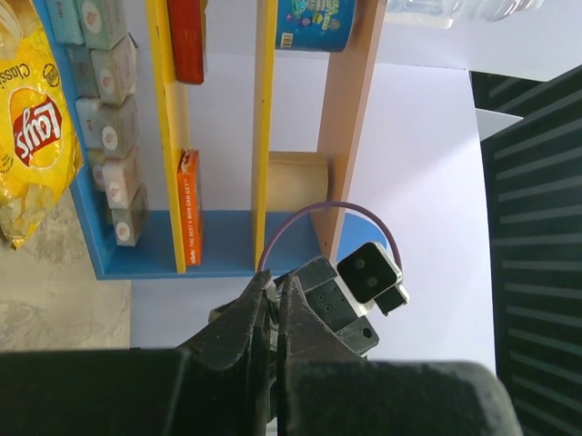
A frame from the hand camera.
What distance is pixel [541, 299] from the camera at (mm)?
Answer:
2217 mm
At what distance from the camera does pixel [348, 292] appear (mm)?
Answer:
304 mm
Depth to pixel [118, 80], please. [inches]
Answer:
19.3 in
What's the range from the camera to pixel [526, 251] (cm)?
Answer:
231.7 cm
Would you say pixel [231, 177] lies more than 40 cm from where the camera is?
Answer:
Yes
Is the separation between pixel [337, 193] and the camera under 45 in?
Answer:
Yes
